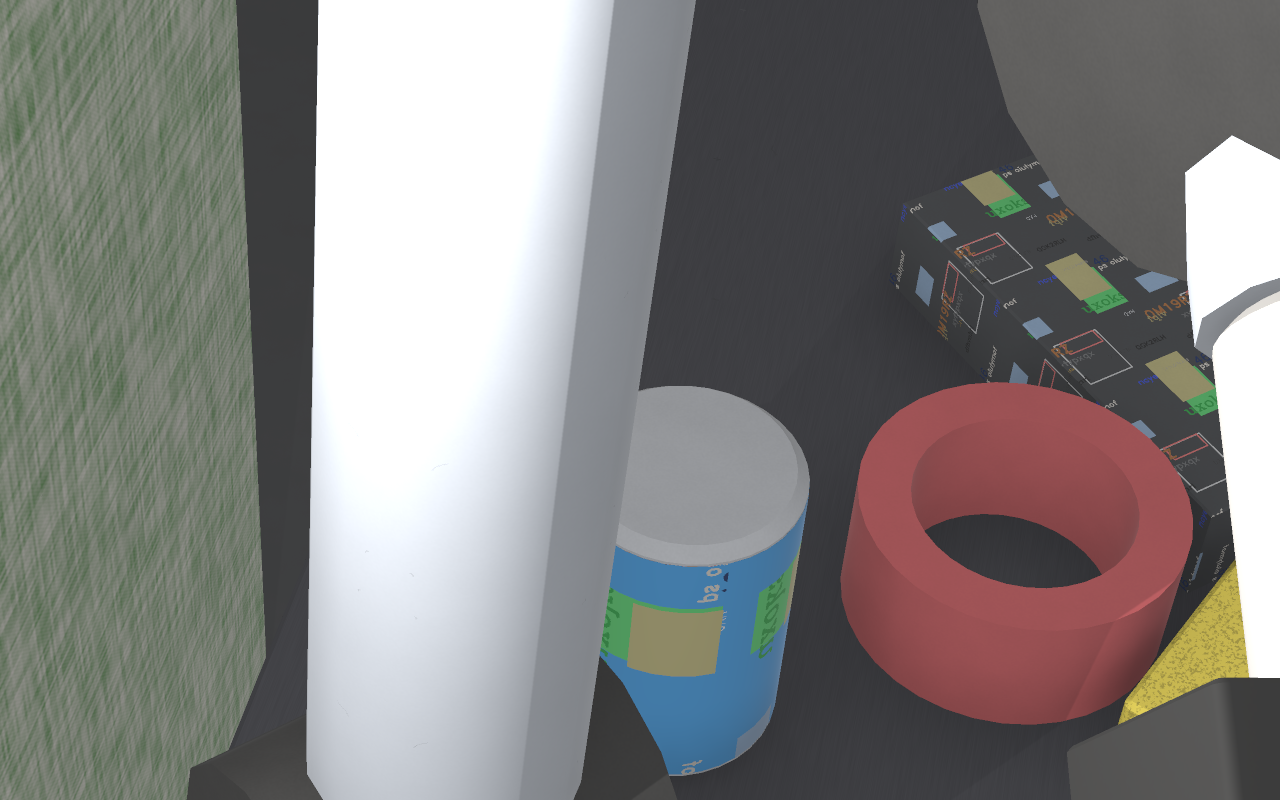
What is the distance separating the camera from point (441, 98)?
0.495 m

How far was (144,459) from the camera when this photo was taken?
53.06 inches

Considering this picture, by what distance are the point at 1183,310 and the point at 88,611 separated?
567 millimetres

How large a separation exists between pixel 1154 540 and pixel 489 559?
372mm

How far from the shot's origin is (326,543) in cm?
61.5

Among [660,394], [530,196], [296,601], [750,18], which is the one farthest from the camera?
[750,18]

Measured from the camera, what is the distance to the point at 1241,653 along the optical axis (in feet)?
2.948

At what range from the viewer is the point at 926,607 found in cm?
88.5

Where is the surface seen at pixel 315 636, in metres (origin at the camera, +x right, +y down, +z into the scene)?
(-0.076, 0.055, 0.646)

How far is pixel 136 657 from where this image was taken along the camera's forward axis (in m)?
1.405

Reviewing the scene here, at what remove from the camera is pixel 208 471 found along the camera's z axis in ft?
4.840

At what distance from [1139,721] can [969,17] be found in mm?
767

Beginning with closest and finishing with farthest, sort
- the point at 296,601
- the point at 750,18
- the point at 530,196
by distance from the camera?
1. the point at 530,196
2. the point at 296,601
3. the point at 750,18

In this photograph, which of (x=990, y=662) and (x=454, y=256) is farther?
(x=990, y=662)

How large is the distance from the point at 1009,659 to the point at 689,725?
0.108 m

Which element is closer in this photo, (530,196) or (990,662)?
(530,196)

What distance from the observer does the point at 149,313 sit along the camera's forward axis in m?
1.307

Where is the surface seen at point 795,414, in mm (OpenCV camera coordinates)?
(56, 5, 1002)

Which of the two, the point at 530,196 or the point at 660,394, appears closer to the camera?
the point at 530,196

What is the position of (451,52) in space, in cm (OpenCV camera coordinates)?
(-3.3, -6.1, 48.7)

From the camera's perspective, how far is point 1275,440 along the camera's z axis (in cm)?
45.9

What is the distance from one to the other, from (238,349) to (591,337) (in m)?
0.959

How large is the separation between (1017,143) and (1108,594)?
0.287m
